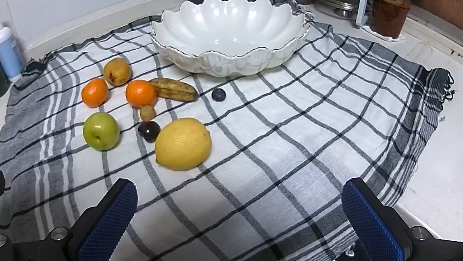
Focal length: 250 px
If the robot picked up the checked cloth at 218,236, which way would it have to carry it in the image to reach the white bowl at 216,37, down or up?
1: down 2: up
2: up
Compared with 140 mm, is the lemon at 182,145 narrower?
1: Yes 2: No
1: Yes
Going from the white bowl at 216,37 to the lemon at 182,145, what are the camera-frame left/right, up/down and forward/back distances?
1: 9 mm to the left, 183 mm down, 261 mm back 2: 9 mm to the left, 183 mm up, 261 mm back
1: 9 mm to the left, 183 mm down, 261 mm back
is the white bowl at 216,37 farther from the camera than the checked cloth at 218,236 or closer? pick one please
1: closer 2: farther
2: farther
